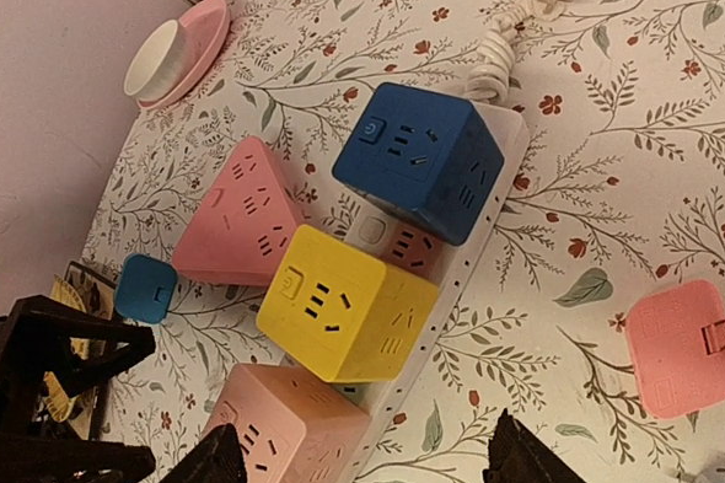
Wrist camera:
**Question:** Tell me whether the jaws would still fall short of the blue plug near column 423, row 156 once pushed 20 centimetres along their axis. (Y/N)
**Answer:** N

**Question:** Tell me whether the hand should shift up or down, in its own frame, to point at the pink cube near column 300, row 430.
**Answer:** down

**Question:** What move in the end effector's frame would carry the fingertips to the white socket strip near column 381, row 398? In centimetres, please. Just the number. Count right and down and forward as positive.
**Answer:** 1.1, 9.2, 9.9

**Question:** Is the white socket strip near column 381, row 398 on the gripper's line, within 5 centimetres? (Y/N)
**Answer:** N

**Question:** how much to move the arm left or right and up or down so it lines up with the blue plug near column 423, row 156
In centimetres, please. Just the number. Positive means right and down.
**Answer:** 2.7, -3.9

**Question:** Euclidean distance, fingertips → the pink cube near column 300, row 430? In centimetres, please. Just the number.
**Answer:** 9.3

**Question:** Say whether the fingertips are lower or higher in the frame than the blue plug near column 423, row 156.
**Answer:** lower

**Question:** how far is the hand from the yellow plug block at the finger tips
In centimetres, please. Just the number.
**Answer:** 8.9

